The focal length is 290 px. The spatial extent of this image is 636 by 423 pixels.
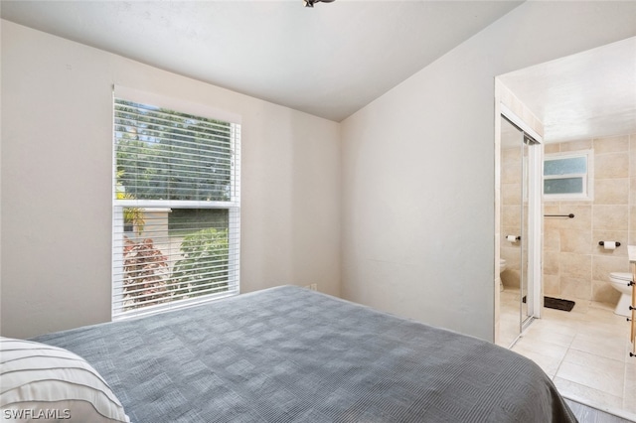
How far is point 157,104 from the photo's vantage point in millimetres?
2125

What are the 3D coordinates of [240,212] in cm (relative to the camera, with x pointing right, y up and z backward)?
(-69, -1, -262)

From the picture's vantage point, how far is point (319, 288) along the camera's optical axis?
3.29 metres

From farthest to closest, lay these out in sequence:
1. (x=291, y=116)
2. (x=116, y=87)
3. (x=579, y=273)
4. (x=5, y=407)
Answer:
(x=579, y=273) > (x=291, y=116) > (x=116, y=87) > (x=5, y=407)

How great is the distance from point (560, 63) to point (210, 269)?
306 cm

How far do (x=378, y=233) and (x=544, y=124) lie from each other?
7.74 feet

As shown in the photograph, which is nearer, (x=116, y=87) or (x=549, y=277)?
(x=116, y=87)

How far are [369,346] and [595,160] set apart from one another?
4.50m

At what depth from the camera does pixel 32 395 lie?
0.55 m

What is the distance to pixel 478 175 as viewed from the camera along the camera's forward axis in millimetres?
2348

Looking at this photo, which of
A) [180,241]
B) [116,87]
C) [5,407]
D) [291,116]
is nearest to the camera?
[5,407]

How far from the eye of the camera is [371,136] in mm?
3150

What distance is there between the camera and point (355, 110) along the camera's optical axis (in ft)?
10.7

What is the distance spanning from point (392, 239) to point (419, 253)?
1.08ft

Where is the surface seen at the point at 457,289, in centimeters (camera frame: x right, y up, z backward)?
(118, -66, -247)

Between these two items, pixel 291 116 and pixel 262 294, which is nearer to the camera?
pixel 262 294

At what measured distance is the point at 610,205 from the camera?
3756 millimetres

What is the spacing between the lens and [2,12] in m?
1.55

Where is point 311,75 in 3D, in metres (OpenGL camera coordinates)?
(-0.06, 1.17, -2.52)

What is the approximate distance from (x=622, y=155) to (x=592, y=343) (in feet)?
8.17

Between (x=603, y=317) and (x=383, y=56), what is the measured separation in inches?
150

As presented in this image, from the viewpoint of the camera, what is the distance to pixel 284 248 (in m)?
2.97

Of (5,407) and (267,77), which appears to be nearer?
(5,407)
